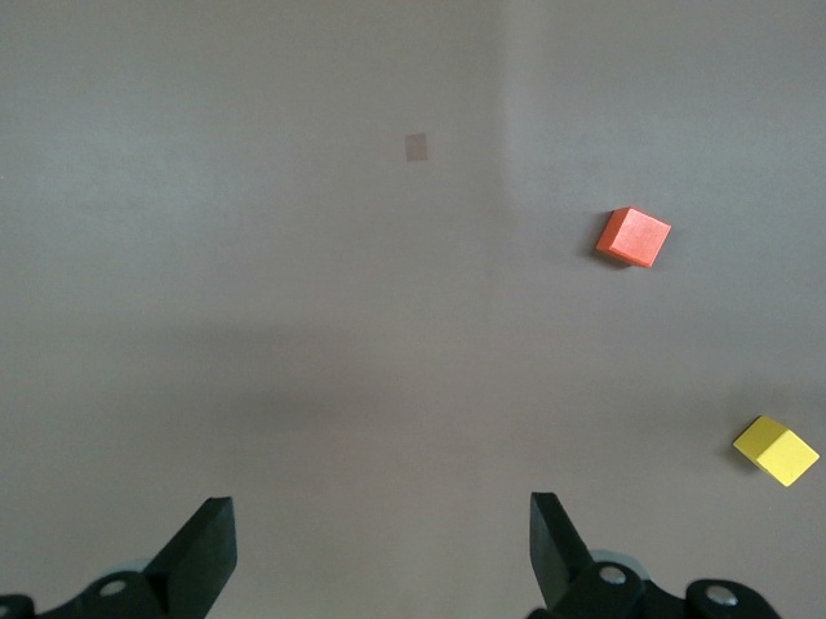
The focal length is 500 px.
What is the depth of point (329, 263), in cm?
58.2
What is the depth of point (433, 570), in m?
0.632
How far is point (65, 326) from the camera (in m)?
0.606
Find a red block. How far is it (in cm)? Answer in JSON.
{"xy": [635, 235], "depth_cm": 51.8}
